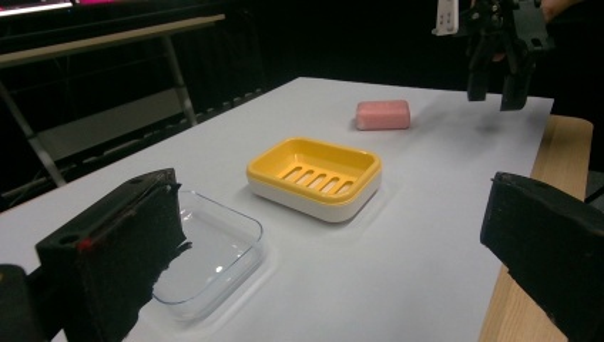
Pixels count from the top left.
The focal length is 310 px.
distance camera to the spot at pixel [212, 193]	36 cm
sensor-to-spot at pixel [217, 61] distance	226 cm
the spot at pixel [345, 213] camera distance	28 cm
